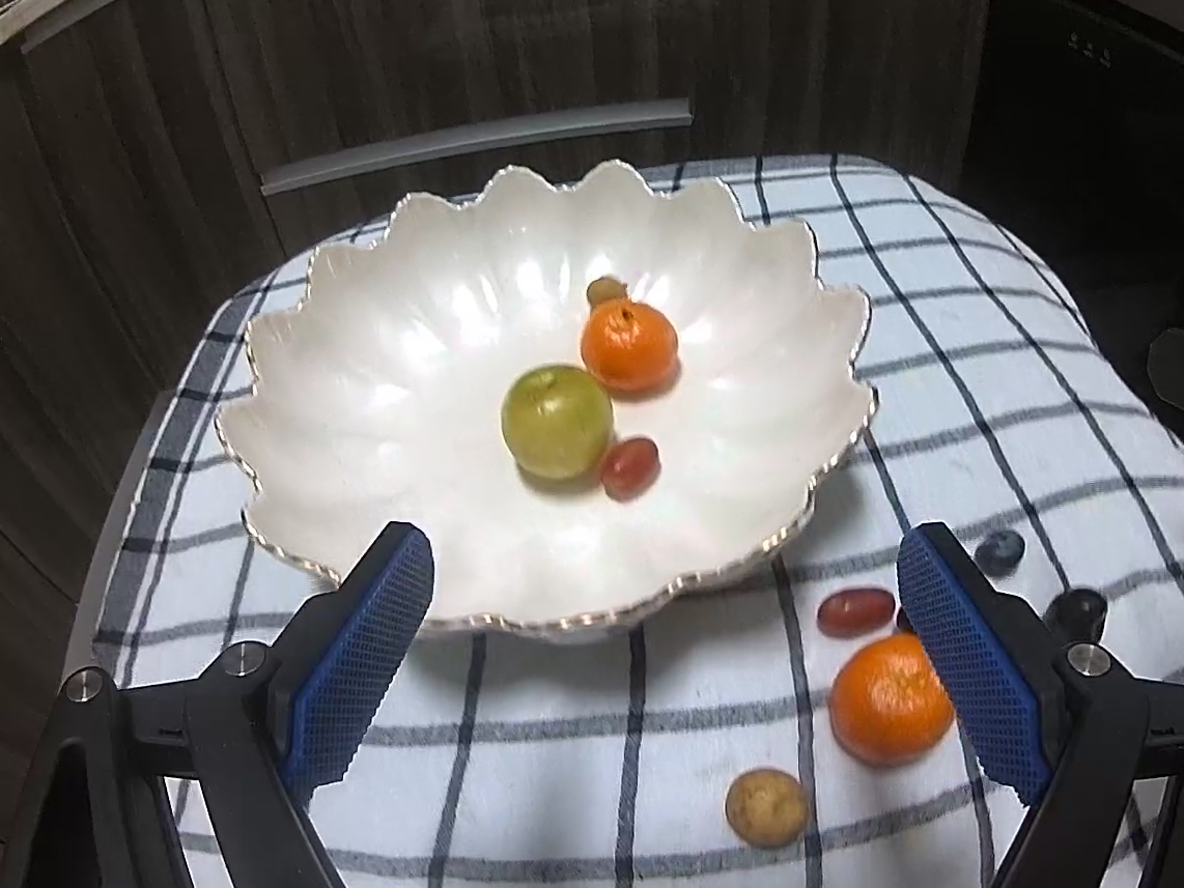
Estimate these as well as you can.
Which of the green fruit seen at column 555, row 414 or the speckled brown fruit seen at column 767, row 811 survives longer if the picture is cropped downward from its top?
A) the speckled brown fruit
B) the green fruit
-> A
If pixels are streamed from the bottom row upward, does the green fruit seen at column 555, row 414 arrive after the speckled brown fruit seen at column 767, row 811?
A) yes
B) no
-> A
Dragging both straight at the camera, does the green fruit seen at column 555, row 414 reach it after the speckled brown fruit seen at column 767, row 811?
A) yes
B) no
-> A
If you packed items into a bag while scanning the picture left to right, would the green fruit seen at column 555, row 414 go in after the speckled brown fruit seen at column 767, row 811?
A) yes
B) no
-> B
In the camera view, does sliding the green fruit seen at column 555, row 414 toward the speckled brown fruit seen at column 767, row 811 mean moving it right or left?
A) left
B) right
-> B
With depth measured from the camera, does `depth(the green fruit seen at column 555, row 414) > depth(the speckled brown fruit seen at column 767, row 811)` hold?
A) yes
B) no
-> A
